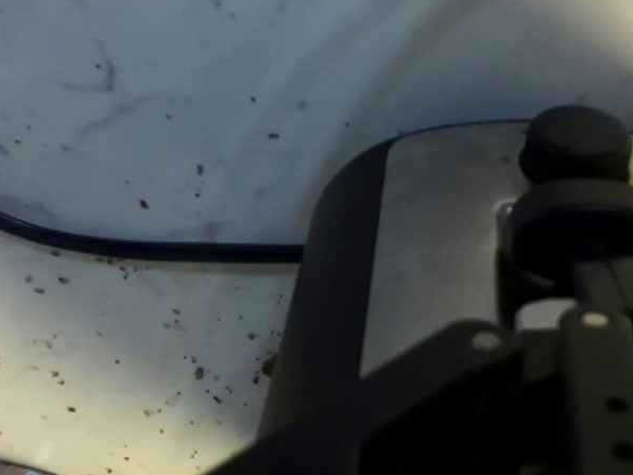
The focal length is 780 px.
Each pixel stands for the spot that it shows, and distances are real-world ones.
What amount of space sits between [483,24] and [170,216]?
0.128m

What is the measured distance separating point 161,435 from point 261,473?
279mm

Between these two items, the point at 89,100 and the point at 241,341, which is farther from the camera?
the point at 241,341

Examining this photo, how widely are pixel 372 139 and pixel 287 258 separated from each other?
0.192ft

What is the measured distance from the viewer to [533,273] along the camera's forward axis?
0.168 m

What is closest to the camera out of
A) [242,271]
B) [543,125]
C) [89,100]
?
[543,125]

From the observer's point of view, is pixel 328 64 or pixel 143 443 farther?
pixel 143 443

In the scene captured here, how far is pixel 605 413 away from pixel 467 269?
87 mm

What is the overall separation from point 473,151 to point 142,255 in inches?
5.30

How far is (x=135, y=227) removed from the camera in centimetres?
28.7

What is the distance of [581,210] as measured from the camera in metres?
0.161

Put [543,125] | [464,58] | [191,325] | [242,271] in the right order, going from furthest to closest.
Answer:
[191,325] → [242,271] → [464,58] → [543,125]

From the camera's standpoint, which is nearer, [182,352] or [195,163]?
[195,163]

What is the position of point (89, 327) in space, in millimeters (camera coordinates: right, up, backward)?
(-86, -35, -324)

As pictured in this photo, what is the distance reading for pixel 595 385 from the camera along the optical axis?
0.324ft

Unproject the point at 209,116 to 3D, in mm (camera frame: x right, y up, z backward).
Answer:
(-32, 38, -253)

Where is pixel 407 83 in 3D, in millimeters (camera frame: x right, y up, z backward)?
(27, 46, -233)

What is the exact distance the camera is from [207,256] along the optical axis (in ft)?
0.941

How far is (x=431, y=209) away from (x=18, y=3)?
5.31 inches

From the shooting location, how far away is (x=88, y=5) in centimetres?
23.7

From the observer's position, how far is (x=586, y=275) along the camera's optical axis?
14.1 cm

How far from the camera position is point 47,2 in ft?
0.784

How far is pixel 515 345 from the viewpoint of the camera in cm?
11.6
